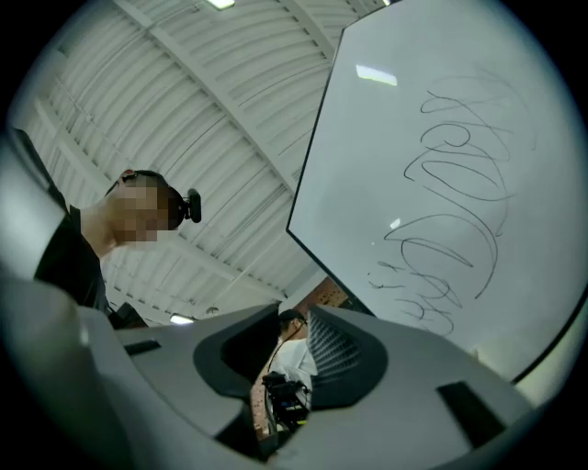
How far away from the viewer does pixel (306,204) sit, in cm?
55.7 centimeters

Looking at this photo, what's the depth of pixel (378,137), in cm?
28.4 centimeters

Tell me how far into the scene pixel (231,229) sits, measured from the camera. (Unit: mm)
1807 millimeters

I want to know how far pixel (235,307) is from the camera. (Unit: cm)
254.3 centimeters

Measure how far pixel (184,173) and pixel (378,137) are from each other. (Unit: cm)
176.7 centimeters

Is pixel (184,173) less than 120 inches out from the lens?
yes

